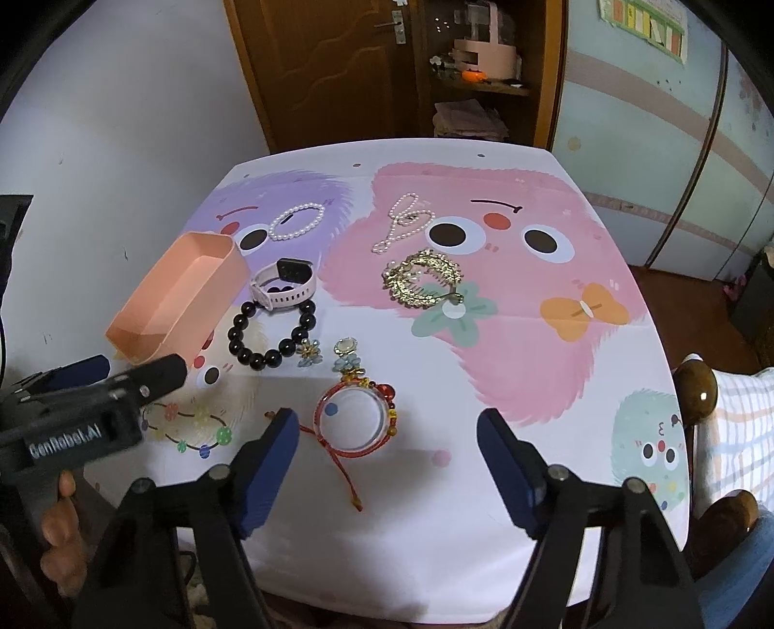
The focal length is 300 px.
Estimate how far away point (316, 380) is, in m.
0.235
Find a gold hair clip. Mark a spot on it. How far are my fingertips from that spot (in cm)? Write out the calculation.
Where the fingertips would meet: pixel (390, 414), depth ≈ 12.9 cm
Gold hair clip: pixel (401, 276), depth ≈ 28.4 cm
Ahead = object depth - fingertip depth = 28.4 - 12.9 = 15.5 cm
Right of the fingertips ≈ 1.2 cm
Down from the fingertips ≈ -9.1 cm
Distance = sqrt(ahead^2 + right^2 + down^2) = sqrt(15.5^2 + 1.2^2 + (-9.1)^2) = 18.0 cm
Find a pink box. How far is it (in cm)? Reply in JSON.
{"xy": [189, 289], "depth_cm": 31.0}
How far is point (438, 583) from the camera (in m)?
0.144
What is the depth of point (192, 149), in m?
0.807
